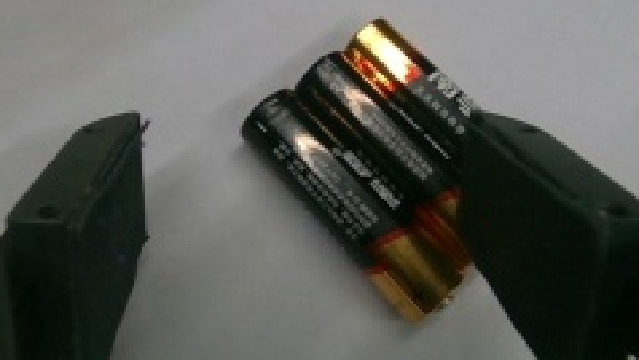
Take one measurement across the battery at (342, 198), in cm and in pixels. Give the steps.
Physical span ≈ 5.1 cm
Endpoints: (256, 108), (441, 302)
Span in the image = sqrt((441 - 256)^2 + (302 - 108)^2) = 268 px
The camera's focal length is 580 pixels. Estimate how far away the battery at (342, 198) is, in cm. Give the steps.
Depth = focal length * physical span / span in the image = 580 * 5.1 / 268 = 11.0 cm
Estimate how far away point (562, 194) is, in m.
0.071
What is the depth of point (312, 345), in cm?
10.5
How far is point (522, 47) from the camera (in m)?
0.143
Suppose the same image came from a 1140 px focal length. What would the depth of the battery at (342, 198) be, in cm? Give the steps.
Depth = focal length * physical span / span in the image = 1140 * 5.1 / 268 = 21.7 cm
